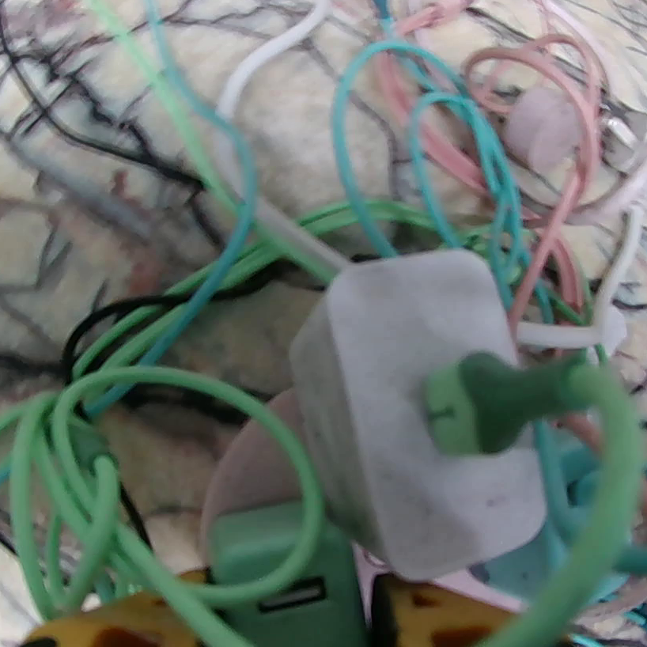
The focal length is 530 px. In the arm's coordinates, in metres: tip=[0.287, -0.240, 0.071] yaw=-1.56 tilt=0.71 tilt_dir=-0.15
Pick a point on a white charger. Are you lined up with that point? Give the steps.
White charger: at (389, 323)
Going straight down, the gripper lands at: (273, 578)
Gap right in the picture ~ 0.015 m
Gap up in the picture ~ 0.044 m
Picture right, in the arm's axes = (cos(yaw), sin(yaw)) = (cos(-1.56), sin(-1.56)) = (0.011, -1.000)
Picture up, in the arm's axes = (-sin(yaw), cos(yaw)) = (1.000, 0.011)
Move = gap right * picture right + gap up * picture up = 0.015 * (0.011, -1.000) + 0.044 * (1.000, 0.011) = (0.044, -0.015) m
Goal = tip + move = (0.287, -0.240) + (0.044, -0.015) = (0.331, -0.255) m
Length of the move = sqrt(0.044**2 + (-0.015)**2) = 0.046 m
Lined up (within 0.02 m)? 0.046 >= 0.02, so no
